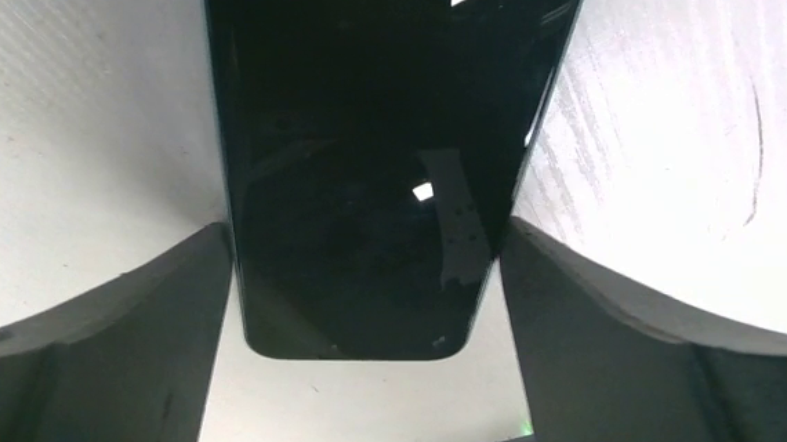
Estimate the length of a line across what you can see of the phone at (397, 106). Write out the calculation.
Actual size ~ 6.9 cm
Endpoints: (218, 102), (542, 110)
Size in the image = sqrt((542 - 218)**2 + (110 - 102)**2) = 324 px
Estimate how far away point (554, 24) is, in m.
0.102
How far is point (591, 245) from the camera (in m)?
0.151
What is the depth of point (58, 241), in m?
0.146
